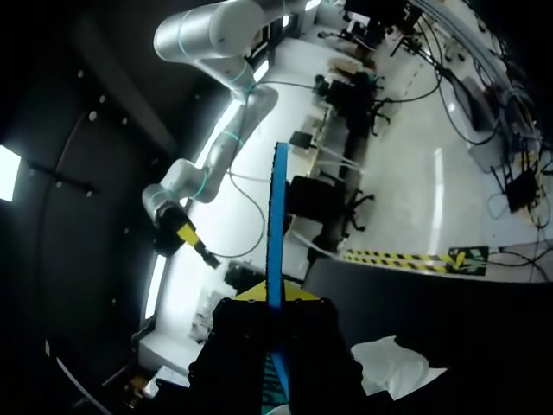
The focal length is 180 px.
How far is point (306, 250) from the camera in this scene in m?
2.983

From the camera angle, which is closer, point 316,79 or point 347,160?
point 347,160

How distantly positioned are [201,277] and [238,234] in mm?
1030

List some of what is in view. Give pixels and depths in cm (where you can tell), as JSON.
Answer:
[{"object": "shoe", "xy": [394, 367]}, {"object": "blue strip", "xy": [278, 215], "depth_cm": 8.9}]

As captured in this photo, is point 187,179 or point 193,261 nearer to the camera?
point 187,179

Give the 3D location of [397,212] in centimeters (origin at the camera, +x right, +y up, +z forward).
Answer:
(105.4, 0.1, 134.6)

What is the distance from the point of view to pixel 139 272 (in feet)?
8.417

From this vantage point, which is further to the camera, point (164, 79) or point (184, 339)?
point (184, 339)

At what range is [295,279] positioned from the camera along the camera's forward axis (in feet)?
9.422

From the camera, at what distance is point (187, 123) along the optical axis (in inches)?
113.13

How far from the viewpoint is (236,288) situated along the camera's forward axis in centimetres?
246.6

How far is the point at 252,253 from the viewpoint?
2896 millimetres

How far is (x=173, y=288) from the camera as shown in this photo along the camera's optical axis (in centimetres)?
283.1

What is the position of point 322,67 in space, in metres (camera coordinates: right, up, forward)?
(1.116, 3.543, 3.342)

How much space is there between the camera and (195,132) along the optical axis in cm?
286.3

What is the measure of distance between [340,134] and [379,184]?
186.7cm

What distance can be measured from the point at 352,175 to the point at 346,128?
1184 millimetres

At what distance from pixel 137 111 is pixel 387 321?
2.585 m
